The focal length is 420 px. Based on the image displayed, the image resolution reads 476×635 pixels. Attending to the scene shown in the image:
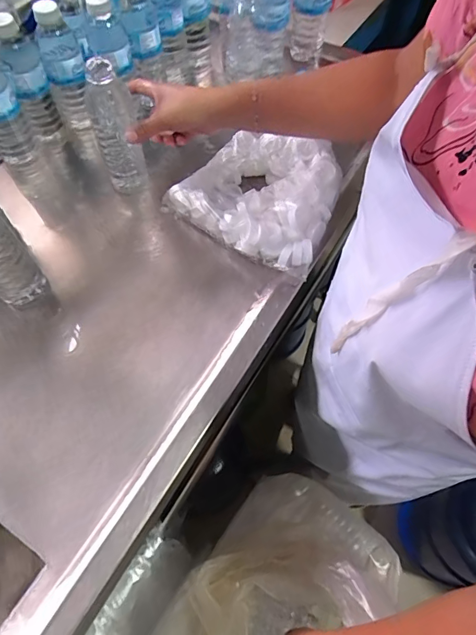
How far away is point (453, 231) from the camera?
235 mm

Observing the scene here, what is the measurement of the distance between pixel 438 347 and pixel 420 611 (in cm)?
29.2

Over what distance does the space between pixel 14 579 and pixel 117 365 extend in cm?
49.2

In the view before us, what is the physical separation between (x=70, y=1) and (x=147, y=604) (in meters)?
0.894

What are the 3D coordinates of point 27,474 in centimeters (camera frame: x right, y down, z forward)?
(-22.2, 16.6, 44.0)

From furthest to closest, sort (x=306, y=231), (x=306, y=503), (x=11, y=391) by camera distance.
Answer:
1. (x=306, y=503)
2. (x=306, y=231)
3. (x=11, y=391)

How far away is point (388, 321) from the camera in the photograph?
0.994 feet

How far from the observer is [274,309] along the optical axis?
51.8 centimetres

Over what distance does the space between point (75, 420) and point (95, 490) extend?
3.16 inches

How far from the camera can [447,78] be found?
272mm

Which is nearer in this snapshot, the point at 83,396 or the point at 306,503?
the point at 83,396

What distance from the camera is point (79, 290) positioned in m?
0.539

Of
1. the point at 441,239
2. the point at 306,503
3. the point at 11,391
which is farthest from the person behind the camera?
the point at 306,503

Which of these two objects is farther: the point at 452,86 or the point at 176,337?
the point at 176,337

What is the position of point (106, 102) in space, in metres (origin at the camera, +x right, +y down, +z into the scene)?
(-0.159, -0.260, 0.506)

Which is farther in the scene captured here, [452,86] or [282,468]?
[282,468]

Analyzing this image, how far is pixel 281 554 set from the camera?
0.573 m

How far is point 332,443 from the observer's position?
591 mm

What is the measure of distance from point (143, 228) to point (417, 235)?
41.1 centimetres

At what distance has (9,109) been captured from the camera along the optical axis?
0.564 m

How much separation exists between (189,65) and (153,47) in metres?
0.108

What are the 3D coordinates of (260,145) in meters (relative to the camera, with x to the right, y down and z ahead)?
(0.032, -0.251, 0.610)

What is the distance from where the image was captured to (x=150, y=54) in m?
0.636
